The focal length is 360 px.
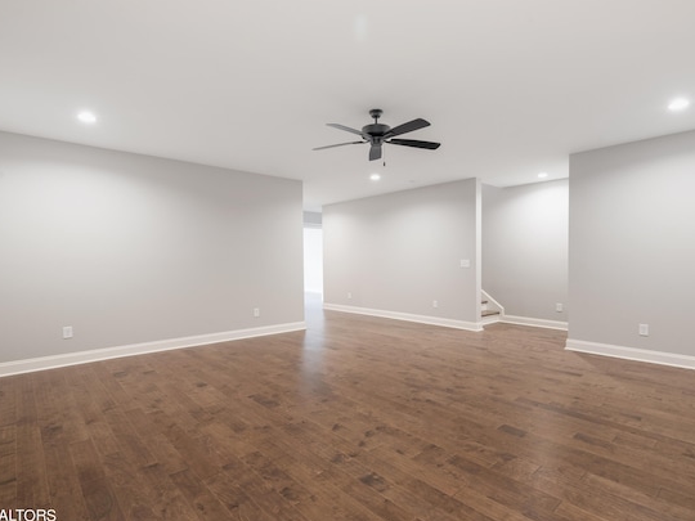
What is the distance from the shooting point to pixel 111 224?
4.76 meters

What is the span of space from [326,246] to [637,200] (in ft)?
20.8

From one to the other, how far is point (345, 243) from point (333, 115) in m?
5.25

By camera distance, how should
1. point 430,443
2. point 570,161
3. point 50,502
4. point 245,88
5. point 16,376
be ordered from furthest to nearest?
point 570,161, point 16,376, point 245,88, point 430,443, point 50,502

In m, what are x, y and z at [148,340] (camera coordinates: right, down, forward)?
(-2.72, 1.09, 5.02)

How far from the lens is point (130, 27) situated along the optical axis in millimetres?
2283

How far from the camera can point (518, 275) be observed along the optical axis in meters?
7.03

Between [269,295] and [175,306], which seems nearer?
[175,306]

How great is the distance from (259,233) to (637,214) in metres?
5.32

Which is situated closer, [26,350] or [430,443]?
[430,443]

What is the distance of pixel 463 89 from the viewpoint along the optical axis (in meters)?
3.10

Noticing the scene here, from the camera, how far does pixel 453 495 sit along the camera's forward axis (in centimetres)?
189

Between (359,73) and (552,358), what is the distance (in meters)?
4.04

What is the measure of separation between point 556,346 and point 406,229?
3.52m

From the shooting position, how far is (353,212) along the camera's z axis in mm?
8618

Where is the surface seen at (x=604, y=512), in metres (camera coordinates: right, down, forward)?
(1.25, 1.23, 1.74)

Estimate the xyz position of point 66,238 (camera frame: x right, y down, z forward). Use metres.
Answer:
(-3.38, -0.26, 4.44)

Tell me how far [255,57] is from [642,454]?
370 centimetres

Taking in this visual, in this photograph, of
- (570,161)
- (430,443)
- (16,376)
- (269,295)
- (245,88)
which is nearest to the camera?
(430,443)

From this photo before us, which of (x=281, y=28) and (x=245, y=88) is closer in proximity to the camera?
(x=281, y=28)

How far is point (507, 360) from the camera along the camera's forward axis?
4.47 meters

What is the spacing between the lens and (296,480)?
6.73 feet

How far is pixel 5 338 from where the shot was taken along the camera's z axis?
4.08 metres
